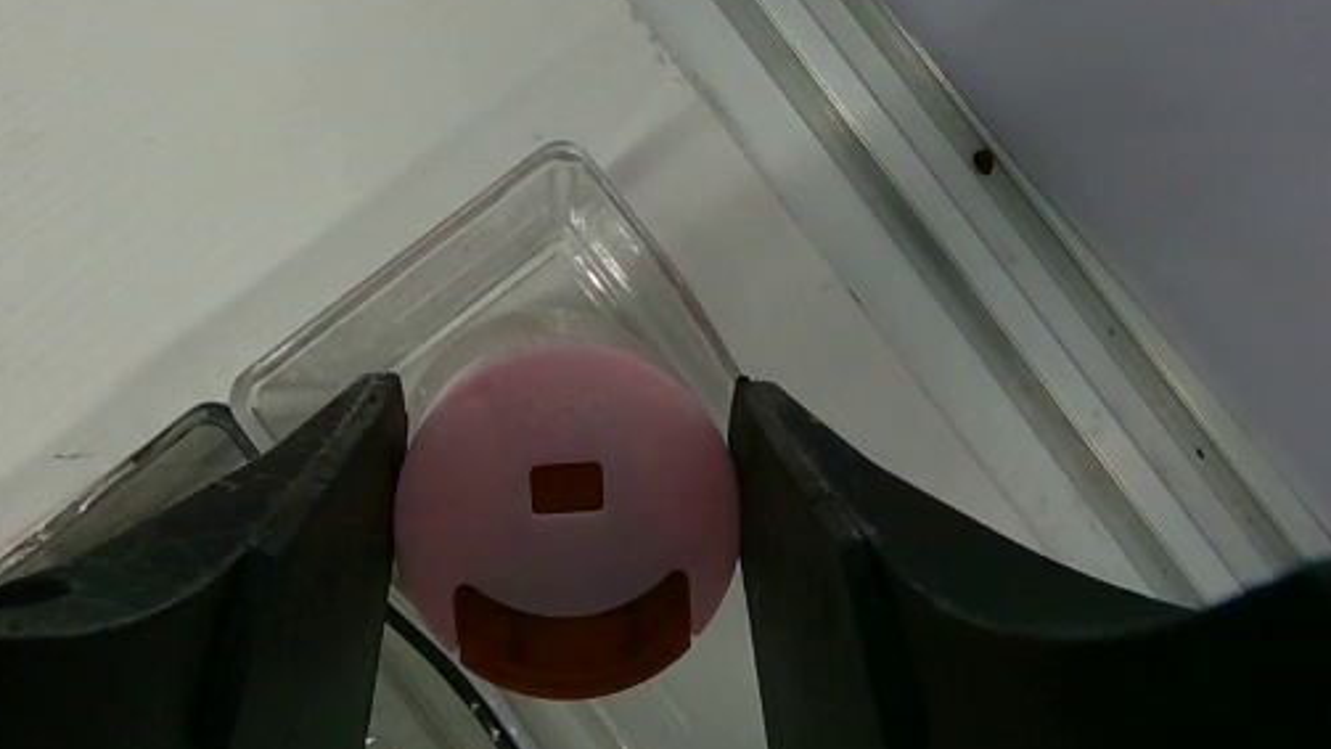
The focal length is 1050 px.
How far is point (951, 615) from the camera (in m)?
0.061
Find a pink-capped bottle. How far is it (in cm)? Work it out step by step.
Position in the image: (570, 512)
Opposite edges: (566, 342), (566, 697)
Apparent size = 697 − 342 = 355 px
Actual size ≈ 4.4 cm
Distance = focal length × actual size / apparent size = 1050 × 4.4 / 355 = 13.0 cm
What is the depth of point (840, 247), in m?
0.262
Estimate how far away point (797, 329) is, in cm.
25.4
